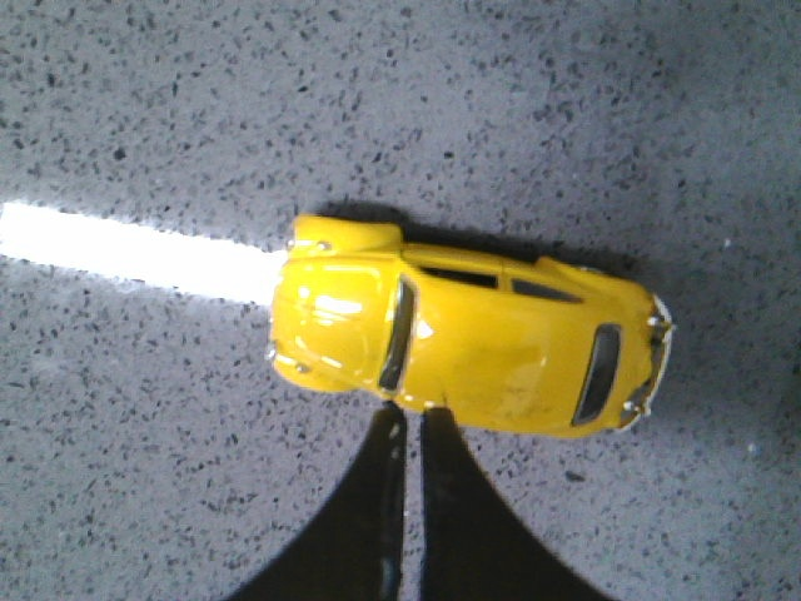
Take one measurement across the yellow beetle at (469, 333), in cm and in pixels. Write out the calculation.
Physical size ≈ 10.7 cm
Endpoints: (276, 292), (660, 374)
Size in pixels = √((660 − 276)² + (374 − 292)²) = 393 px
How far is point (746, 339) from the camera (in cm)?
18.3
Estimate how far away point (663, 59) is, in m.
0.17
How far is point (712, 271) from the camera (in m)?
0.18
